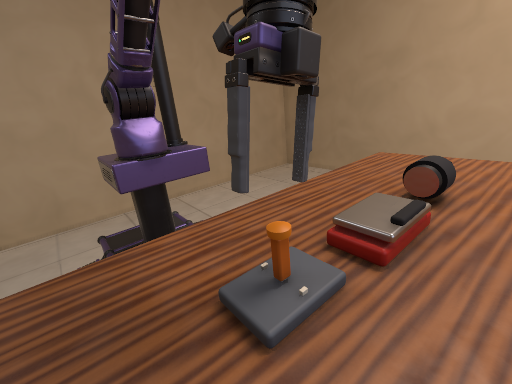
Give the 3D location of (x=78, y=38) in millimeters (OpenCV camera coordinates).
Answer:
(-1588, -1374, 2232)

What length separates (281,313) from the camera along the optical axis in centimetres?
26.9

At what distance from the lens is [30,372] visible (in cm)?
25.7

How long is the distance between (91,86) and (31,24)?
562 mm

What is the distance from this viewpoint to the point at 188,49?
285.4cm

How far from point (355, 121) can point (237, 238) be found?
10.149ft

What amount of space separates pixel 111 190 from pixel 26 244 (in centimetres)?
82.8

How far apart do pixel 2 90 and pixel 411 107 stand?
146.15 inches

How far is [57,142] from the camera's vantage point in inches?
89.81

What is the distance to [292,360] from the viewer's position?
242 millimetres

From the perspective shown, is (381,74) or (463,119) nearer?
(463,119)

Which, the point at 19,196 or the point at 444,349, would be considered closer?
the point at 444,349

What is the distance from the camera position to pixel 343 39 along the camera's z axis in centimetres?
295.1

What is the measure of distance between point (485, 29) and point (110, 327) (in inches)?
121.58

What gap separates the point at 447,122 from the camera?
2.41m

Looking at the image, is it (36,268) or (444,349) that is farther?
(36,268)

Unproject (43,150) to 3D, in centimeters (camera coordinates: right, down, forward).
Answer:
(-190.1, -37.1, 223.1)

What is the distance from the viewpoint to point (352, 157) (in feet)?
10.79

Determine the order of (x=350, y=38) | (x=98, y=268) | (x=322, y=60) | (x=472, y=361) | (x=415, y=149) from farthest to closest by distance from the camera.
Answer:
1. (x=322, y=60)
2. (x=350, y=38)
3. (x=415, y=149)
4. (x=98, y=268)
5. (x=472, y=361)

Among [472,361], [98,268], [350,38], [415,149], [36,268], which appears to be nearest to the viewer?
[472,361]

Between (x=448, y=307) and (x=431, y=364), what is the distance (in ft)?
0.28

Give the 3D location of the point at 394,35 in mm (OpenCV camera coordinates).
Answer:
(1414, -1598, 2546)

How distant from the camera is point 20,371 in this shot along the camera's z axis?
25.9 centimetres
